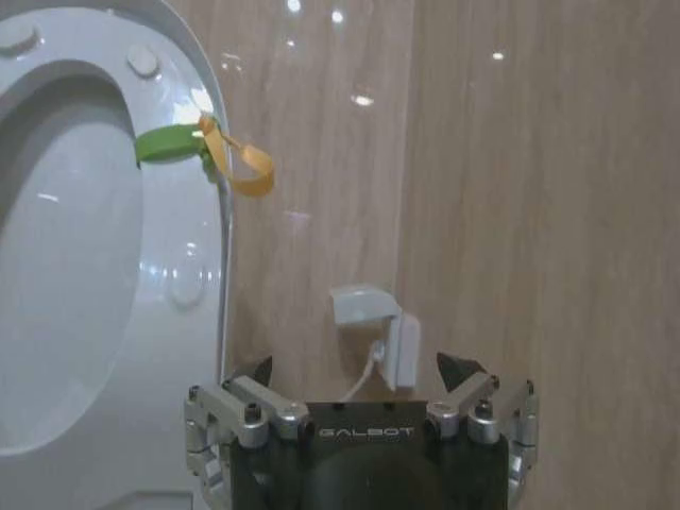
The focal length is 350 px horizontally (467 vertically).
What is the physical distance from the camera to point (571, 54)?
291mm

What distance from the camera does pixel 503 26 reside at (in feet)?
1.301

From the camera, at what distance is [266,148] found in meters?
0.670

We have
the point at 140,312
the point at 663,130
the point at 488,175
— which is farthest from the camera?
the point at 488,175

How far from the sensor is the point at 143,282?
314 millimetres

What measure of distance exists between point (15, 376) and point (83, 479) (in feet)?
0.466

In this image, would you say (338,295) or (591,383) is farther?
(338,295)

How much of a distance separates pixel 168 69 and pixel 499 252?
39.5 centimetres

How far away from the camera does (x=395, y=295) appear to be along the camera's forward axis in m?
0.662

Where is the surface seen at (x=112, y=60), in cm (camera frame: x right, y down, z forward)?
(-26.2, -16.8, 38.6)

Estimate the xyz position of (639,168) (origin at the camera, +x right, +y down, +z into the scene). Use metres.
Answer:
(0.192, -0.044, 0.224)

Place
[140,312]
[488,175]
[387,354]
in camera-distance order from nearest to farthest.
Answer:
1. [140,312]
2. [488,175]
3. [387,354]

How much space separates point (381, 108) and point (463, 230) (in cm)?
34.6

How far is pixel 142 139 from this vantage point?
0.354 metres

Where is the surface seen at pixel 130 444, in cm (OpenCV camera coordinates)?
(-17.7, 11.5, 28.2)

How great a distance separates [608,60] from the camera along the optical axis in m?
0.256

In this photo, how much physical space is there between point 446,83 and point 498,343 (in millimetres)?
327

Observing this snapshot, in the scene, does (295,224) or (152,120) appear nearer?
(152,120)

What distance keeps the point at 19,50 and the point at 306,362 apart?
49.8cm

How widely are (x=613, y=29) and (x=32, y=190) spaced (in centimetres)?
55.8

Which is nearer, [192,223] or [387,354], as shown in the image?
[192,223]

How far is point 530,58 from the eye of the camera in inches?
13.45

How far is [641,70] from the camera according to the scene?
0.230 metres
